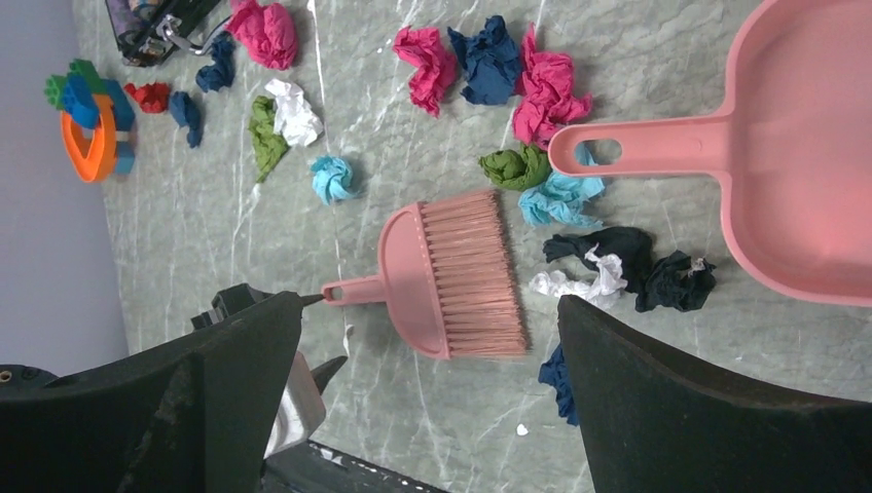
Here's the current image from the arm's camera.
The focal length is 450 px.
(1) If the dark blue scrap at pixel column 488, row 53 and the pink dustpan at pixel column 783, row 144 were packed into a tray keeping their left-to-right order from the photo, which end would the pink dustpan at pixel column 783, row 144 go in, left or right?
Solution: Right.
(2) Printing this photo line by line beginning at the top, would the dark blue scrap at pixel column 488, row 53 start printing later than the pink dustpan at pixel column 783, row 144?
Solution: No.
(3) On the horizontal interval spanning the centers of the pink dustpan at pixel column 783, row 144 and the dark blue scrap at pixel column 488, row 53, which end, left or right, is the pink dustpan at pixel column 783, row 144 at?
Solution: Right.
(4) Picture a shutter sliding down over the image from the top. Which gets covered first: the pink dustpan at pixel column 783, row 144 or the dark blue scrap at pixel column 488, row 53?
Solution: The dark blue scrap.
